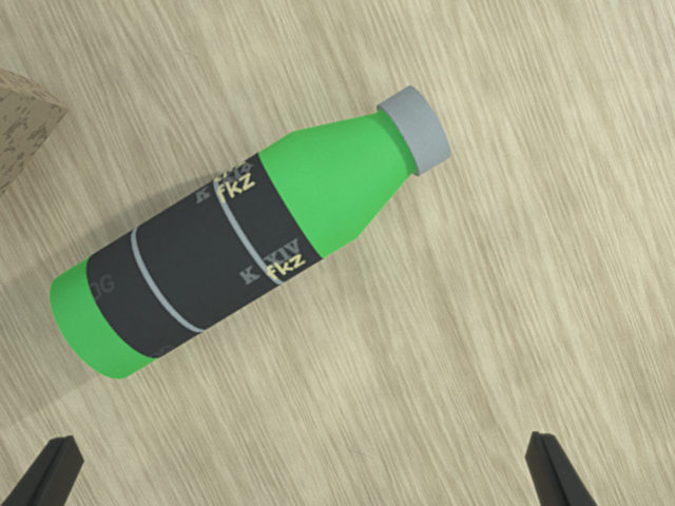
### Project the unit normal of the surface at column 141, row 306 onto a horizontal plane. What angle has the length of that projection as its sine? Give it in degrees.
about 7 deg

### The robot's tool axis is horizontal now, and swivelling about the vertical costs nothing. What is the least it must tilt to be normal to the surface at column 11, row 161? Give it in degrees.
about 0 deg

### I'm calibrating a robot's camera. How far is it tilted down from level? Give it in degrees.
about 83 deg

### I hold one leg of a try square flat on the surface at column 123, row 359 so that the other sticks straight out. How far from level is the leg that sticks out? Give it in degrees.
about 47 deg

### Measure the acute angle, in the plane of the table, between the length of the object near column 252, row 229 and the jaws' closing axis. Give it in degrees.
about 30 deg

